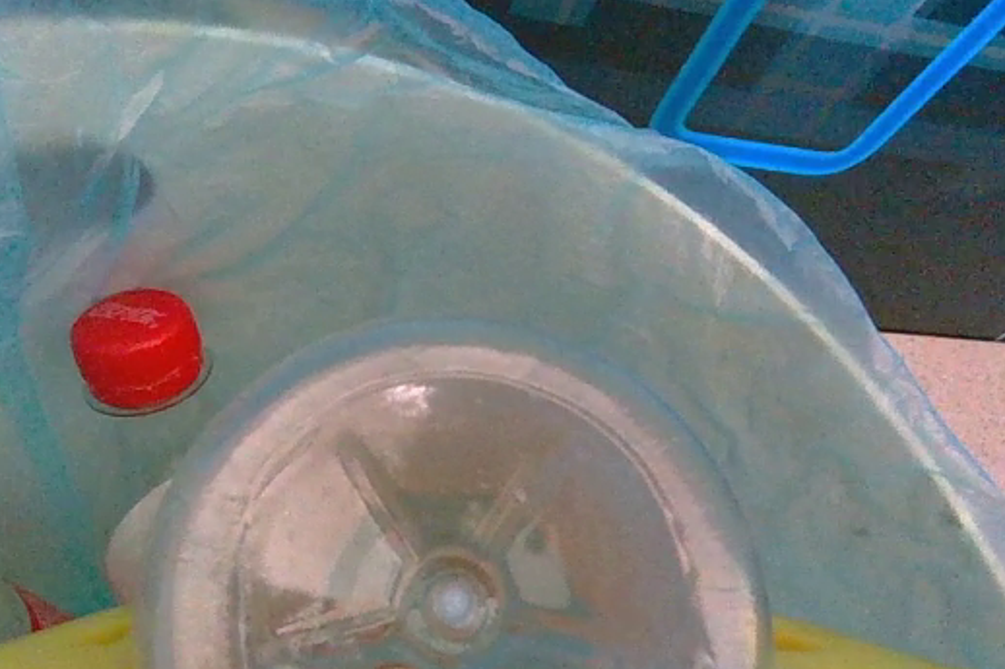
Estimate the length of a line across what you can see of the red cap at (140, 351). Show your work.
Real size ≈ 2.8 cm
Edges: (79, 374), (199, 329)
Size in pixels = √((199 − 79)² + (374 − 329)²) = 128 px
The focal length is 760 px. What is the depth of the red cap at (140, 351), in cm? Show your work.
Distance = focal length × real size / size in pixels = 760 × 2.8 / 128 = 16.6 cm
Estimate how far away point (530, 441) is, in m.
0.073
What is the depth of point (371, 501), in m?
0.073
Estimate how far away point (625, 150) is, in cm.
14.5
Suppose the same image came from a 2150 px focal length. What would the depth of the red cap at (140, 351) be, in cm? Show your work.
Distance = focal length × real size / size in pixels = 2150 × 2.8 / 128 = 47.0 cm
